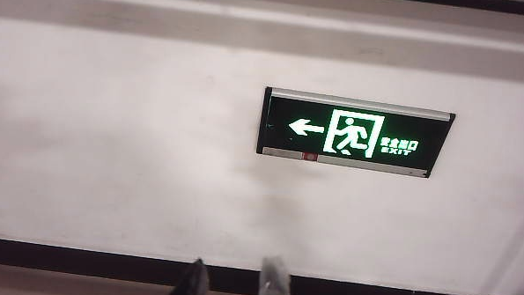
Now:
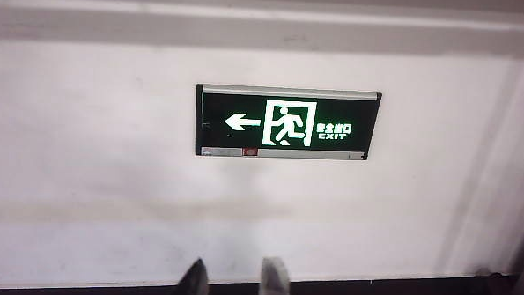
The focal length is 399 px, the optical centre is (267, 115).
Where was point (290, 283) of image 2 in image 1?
[331, 281]
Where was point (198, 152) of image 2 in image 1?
[259, 151]
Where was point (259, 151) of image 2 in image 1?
[319, 156]
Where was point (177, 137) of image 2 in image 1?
[241, 135]
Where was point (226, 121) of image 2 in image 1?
[290, 125]
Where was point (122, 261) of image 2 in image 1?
[177, 239]
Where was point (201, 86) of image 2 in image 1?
[270, 89]
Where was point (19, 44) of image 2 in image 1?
[106, 35]
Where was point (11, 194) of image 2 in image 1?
[85, 168]
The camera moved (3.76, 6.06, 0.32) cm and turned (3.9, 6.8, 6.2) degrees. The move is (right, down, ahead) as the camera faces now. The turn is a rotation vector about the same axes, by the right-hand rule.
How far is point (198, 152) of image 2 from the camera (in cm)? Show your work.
In image 1: (259, 151)
Lens distortion: small
With the camera's turn undone = (259, 151) rotated by (-3.9, -6.8, -6.2) degrees = (217, 182)
Shift in y = 182 - 152 = 30 px
Pixels from centre = 182 - 115 = 67 px
Depth = (focal length · move down - pixels from centre · move ahead) / shift = (399 · 6.06 - 67 · 0.32) / 30 = (2417.94 - 21.44) / 30 = 2396.5 / 30 = 79.9 cm
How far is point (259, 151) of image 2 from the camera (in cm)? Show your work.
In image 1: (319, 156)
Lens distortion: small
With the camera's turn undone = (319, 156) rotated by (-3.9, -6.8, -6.2) degrees = (277, 180)
Shift in y = 180 - 151 = 29 px
Pixels from centre = 180 - 115 = 65 px
Depth = (focal length · move down - pixels from centre · move ahead) / shift = (399 · 6.06 - 65 · 0.32) / 29 = (2417.94 - 20.8) / 29 = 2397.14 / 29 = 82.7 cm
